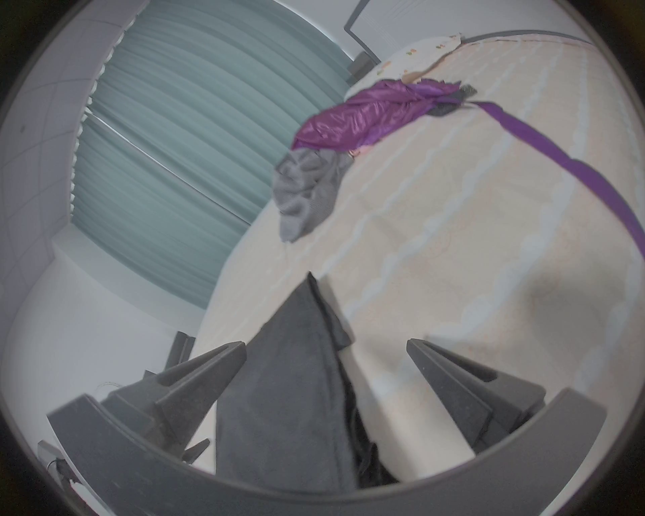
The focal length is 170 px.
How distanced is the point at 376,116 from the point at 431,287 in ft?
1.166

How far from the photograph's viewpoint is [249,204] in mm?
1528

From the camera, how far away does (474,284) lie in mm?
90

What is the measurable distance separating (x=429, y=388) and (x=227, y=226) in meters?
1.891

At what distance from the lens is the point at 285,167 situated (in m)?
0.321

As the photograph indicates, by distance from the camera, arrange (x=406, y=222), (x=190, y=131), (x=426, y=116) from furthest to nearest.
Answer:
(x=190, y=131), (x=426, y=116), (x=406, y=222)

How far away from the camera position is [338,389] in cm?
11.3

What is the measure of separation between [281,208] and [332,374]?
29.6 cm

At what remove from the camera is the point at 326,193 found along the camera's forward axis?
1.013 ft

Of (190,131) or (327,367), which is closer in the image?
(327,367)

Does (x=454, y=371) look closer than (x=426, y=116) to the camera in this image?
Yes

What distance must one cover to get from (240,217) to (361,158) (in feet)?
5.048

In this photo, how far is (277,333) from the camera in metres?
0.207

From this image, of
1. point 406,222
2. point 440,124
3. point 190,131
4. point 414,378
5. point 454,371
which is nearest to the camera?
point 454,371

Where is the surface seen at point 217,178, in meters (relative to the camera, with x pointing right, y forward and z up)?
(-0.931, 1.316, 0.709)

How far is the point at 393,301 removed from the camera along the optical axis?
0.132 metres

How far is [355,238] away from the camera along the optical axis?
8.33 inches

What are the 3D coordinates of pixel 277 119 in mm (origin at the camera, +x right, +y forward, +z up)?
(-350, 1131, 1104)

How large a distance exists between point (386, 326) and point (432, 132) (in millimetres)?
271

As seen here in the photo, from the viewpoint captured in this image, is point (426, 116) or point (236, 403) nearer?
point (236, 403)

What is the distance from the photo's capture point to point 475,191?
0.369ft

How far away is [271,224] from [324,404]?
24.76 inches

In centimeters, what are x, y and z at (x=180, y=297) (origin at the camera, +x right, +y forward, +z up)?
(-205.9, 206.3, -56.3)
